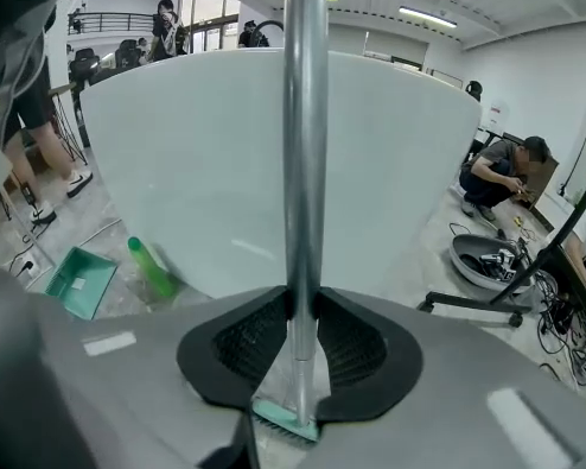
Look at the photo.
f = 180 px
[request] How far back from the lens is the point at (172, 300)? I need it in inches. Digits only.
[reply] 19.2
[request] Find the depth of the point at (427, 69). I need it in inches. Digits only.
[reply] 101.7
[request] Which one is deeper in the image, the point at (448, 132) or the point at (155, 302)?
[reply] point at (155, 302)
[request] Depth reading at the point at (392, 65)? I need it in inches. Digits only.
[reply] 2.9
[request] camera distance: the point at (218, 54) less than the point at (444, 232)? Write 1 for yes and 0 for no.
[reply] 1
